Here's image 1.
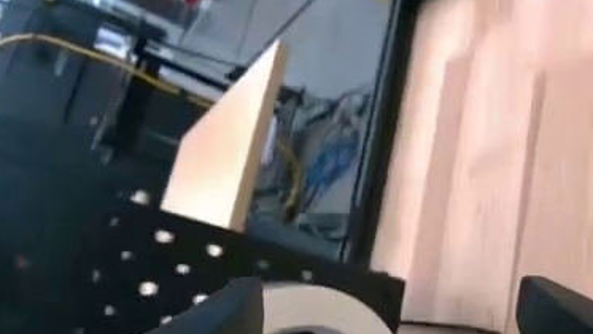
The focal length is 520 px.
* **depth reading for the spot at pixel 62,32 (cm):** 227
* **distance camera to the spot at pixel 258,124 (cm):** 93
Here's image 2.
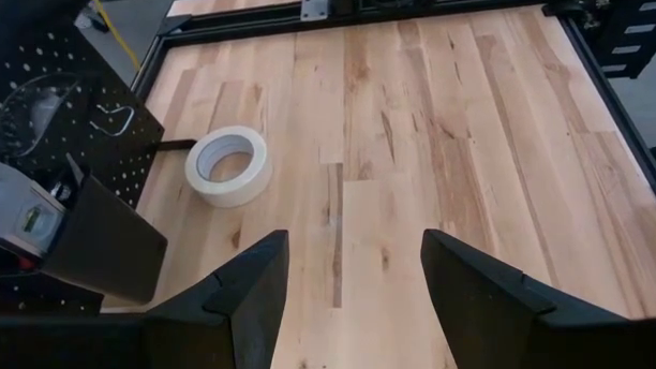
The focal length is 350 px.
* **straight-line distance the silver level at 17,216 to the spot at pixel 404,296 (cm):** 34
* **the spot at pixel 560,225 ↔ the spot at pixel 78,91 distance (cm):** 57
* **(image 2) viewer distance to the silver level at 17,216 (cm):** 22
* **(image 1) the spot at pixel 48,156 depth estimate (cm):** 225
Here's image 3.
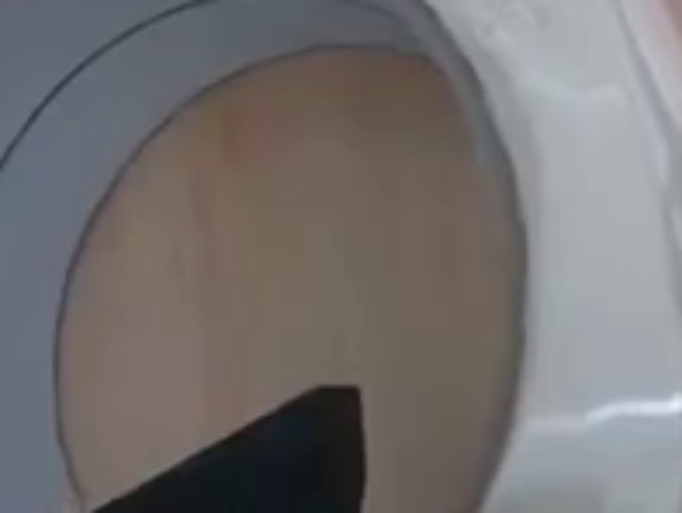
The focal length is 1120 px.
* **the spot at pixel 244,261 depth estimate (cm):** 14
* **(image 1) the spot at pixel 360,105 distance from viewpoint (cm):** 224
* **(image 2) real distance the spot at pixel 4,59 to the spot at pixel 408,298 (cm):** 46
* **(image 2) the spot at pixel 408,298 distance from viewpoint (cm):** 37
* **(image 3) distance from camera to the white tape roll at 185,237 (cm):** 14
